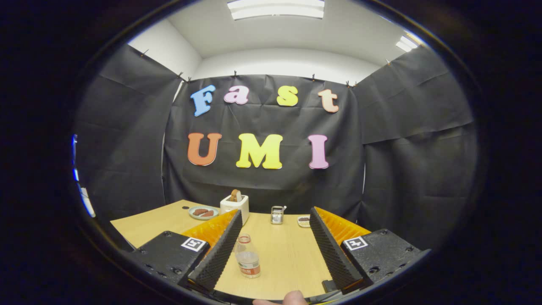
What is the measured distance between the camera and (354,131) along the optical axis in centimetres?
101.9

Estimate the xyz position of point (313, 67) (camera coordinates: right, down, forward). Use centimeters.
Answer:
(44.1, -113.8, 120.2)

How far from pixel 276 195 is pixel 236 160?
424 millimetres

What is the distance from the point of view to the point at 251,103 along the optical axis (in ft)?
3.564

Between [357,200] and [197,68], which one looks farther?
[197,68]

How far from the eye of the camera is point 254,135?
1.046 metres

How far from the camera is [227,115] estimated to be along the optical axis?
41.89 inches

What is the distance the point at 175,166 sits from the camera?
0.946 meters

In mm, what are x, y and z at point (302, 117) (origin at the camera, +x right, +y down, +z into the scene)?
(226, -349, 1065)

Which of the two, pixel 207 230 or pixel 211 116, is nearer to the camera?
pixel 207 230

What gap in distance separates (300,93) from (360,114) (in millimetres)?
614

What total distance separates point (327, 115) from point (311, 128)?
217 millimetres

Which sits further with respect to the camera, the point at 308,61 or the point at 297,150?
the point at 308,61

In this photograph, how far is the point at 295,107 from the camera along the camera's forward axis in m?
1.081

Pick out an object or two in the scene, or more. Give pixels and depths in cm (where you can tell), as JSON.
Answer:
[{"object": "small clear bottle", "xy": [247, 257]}, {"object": "wooden table", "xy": [288, 250], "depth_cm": 42.0}, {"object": "small metal cup", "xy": [277, 214], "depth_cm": 74.4}, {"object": "small dish", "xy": [303, 222], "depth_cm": 69.7}, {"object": "white toaster", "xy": [235, 204], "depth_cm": 65.0}]

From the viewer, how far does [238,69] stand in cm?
120.6

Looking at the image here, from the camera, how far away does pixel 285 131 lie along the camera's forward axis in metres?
1.053

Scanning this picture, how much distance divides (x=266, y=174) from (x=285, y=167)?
0.510 ft
